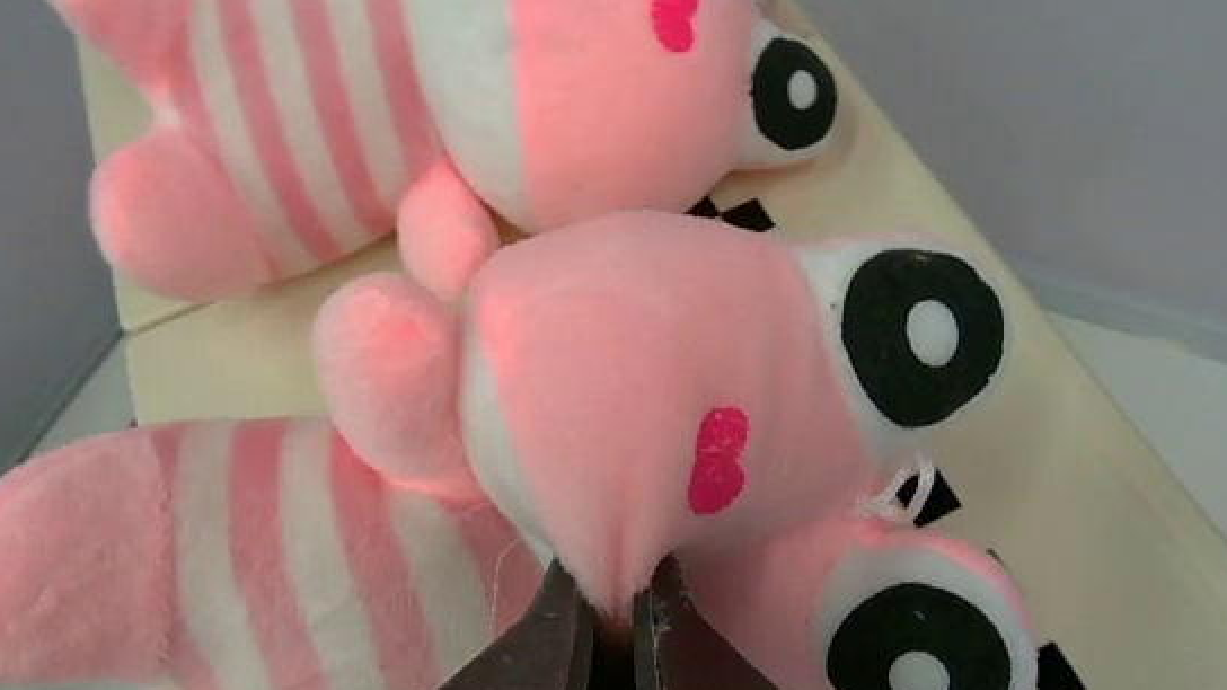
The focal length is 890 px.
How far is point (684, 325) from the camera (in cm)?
13.3
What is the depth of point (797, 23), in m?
0.29
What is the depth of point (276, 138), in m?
0.23
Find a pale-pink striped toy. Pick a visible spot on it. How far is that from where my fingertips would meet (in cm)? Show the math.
Where the fingertips would meet: at (620, 558), depth ≈ 14.9 cm
Pale-pink striped toy: at (565, 59), depth ≈ 20.5 cm
Ahead = object depth − fingertip depth = 20.5 − 14.9 = 5.6 cm
Right of the fingertips ≈ -1.4 cm
Down from the fingertips ≈ -10.8 cm
Total distance = √(ahead² + right² + down²) = √(5.6² + (-1.4)² + (-10.8)²) = 12.2 cm
